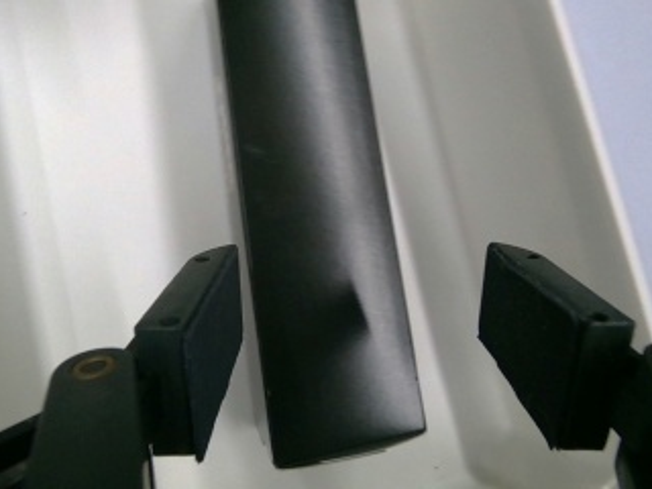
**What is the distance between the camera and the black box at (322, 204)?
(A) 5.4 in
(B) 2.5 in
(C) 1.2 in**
A

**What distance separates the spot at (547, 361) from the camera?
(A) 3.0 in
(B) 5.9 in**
A

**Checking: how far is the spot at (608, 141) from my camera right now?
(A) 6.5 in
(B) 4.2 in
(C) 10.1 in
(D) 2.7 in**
C

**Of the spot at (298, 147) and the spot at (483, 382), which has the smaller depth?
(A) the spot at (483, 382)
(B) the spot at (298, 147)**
B

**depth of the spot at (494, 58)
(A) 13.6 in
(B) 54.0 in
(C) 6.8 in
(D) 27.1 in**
C

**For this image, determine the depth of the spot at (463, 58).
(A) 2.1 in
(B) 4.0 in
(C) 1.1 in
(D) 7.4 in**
D

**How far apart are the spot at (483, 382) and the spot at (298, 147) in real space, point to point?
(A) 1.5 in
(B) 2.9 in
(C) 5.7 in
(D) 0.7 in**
C

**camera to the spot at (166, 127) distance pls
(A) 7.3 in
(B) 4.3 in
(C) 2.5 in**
A

